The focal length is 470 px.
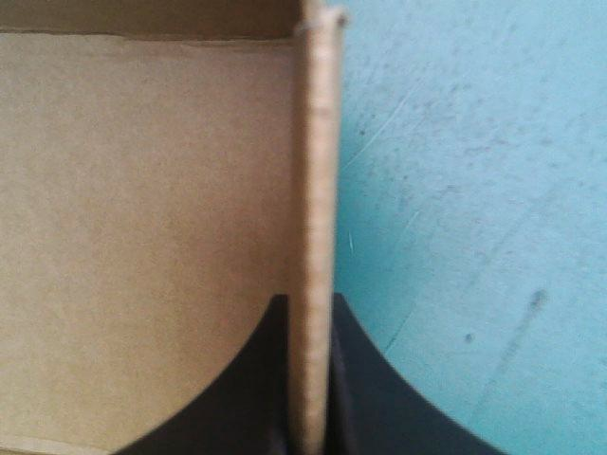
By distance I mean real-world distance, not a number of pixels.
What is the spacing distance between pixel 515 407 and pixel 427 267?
8.2 centimetres

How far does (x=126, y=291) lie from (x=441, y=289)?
0.488 ft

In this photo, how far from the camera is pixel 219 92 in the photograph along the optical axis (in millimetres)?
170

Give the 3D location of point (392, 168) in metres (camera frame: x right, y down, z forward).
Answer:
(0.045, -0.019, 0.235)

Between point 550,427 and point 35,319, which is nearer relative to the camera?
point 35,319

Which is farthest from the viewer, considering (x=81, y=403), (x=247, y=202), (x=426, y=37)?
(x=426, y=37)

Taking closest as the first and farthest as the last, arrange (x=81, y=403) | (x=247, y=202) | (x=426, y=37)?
(x=247, y=202), (x=81, y=403), (x=426, y=37)

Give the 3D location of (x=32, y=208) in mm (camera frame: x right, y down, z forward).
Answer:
(-105, 1, 184)

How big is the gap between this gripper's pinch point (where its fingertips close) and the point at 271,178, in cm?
6.6

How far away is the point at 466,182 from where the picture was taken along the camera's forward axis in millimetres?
231

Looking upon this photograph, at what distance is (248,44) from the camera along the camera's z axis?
16.7cm

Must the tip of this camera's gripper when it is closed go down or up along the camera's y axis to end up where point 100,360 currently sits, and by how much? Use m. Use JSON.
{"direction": "down", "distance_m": 0.031}

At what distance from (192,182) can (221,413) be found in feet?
0.386

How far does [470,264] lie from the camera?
23.4 centimetres

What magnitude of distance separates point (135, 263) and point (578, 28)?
22.2 cm

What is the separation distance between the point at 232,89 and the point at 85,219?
0.077m

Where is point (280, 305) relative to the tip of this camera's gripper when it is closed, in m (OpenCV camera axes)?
(-0.007, -0.009, -0.012)

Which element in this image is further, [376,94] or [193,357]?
[376,94]

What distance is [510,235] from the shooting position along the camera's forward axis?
0.231m

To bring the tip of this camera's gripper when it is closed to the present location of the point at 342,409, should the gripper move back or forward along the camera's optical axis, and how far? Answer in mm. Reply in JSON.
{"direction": "back", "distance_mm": 50}

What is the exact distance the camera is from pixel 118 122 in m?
0.175

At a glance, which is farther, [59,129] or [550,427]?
[550,427]

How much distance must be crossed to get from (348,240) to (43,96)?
14.9 centimetres

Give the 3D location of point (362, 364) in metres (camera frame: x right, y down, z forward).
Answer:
(0.011, 0.029, 0.086)

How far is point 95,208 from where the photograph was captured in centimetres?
18.2

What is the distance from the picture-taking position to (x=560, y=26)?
0.219m

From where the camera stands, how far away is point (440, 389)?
241 mm
